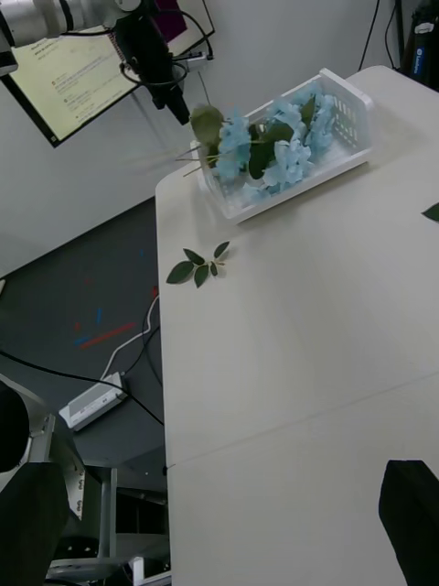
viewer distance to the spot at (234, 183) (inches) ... 36.0
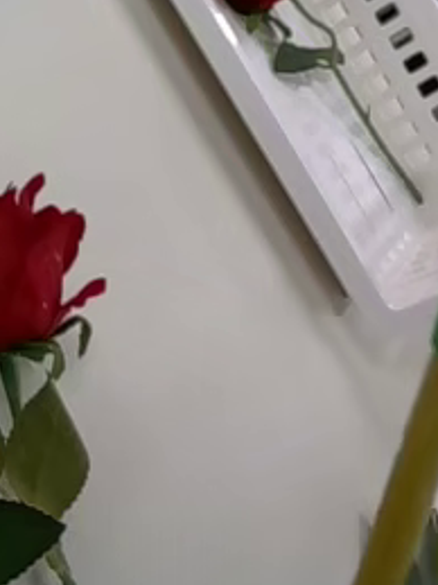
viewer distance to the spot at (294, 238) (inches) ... 24.2
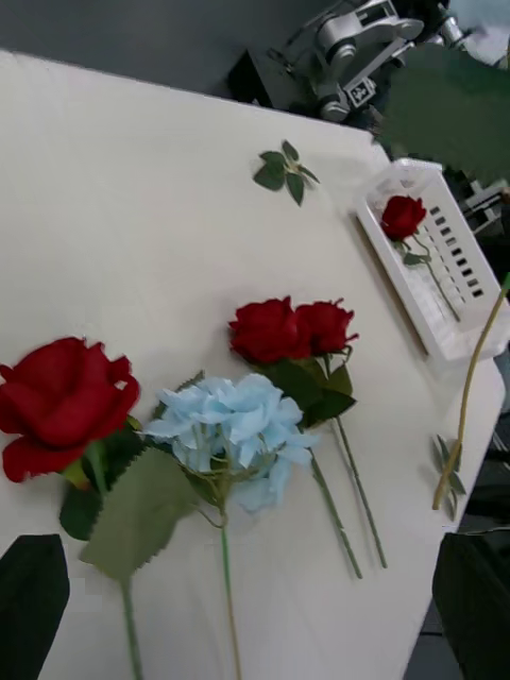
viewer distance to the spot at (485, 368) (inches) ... 38.0
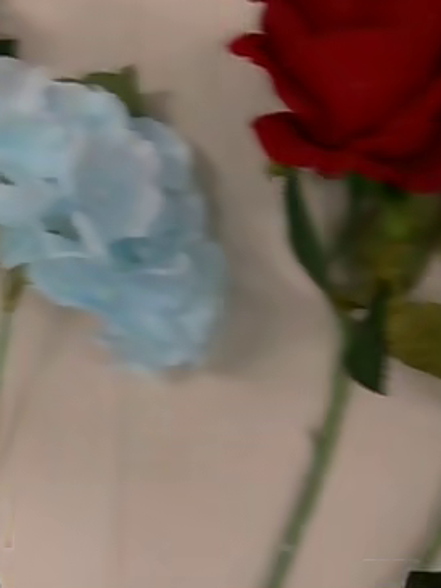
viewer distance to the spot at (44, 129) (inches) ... 8.8
